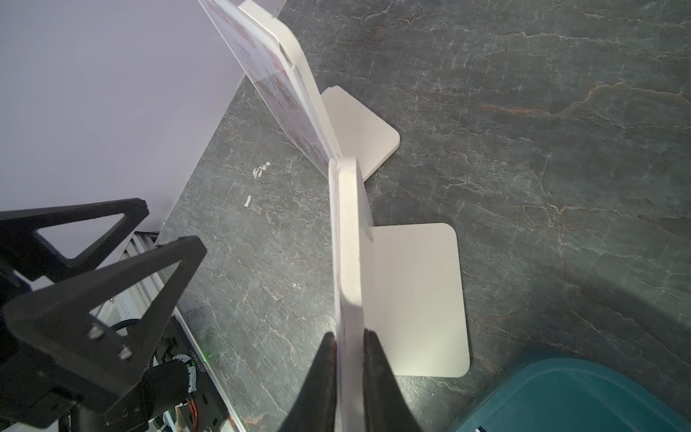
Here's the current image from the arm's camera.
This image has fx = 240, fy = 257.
Okay, the spot at pixel (x=311, y=341) versus the spot at pixel (x=256, y=30): which one's closer to the camera?
That's the spot at pixel (x=256, y=30).
Need to know the nearer one: the spot at pixel (x=531, y=275) or the spot at pixel (x=110, y=124).
Looks like the spot at pixel (x=531, y=275).
Is the spot at pixel (x=628, y=80) less than 10 cm away from where the picture was taken? (Y/N)
N
Between the spot at pixel (x=110, y=124) and the spot at pixel (x=531, y=275), what's the distance, in cm? No need to be exact.
Straight line: 61 cm.
